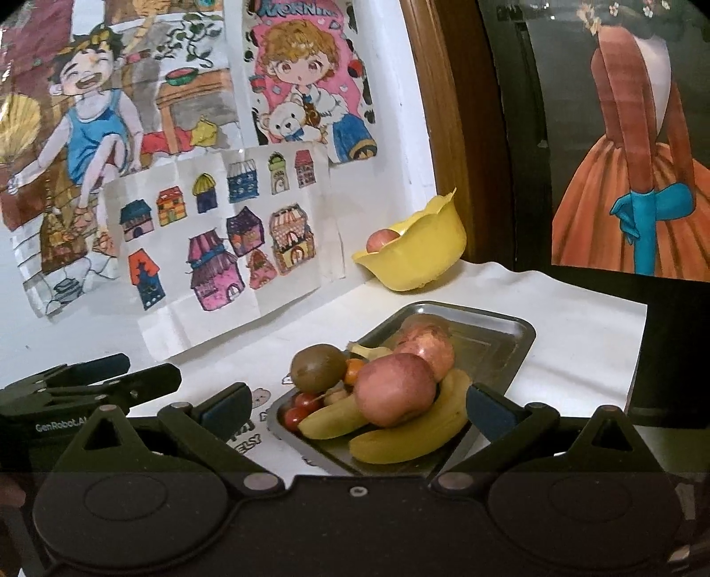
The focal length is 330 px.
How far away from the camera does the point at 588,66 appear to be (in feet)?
1.530

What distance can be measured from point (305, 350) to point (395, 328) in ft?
0.548

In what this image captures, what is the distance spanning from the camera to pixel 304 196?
1.719 feet

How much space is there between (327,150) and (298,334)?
1.030 feet

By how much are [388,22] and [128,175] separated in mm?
590

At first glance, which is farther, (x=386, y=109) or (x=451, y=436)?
(x=386, y=109)

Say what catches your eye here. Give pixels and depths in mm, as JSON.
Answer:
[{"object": "kiwi", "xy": [317, 367], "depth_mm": 327}, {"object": "bananas", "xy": [408, 436], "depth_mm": 262}, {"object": "white cloth", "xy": [577, 318], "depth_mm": 399}]

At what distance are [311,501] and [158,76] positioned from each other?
511 millimetres

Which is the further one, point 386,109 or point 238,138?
point 386,109

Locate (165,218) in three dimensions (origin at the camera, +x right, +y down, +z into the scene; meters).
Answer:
(-0.258, -0.117, 0.381)

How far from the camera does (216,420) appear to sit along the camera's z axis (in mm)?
99

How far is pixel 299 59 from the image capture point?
445 millimetres

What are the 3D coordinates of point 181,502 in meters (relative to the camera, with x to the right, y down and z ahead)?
(-0.031, 0.034, 0.044)

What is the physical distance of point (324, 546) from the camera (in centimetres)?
4.0

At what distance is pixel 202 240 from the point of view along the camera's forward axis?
0.425 meters

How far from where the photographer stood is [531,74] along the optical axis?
557mm

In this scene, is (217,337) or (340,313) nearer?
(217,337)

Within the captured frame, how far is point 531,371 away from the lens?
331 mm
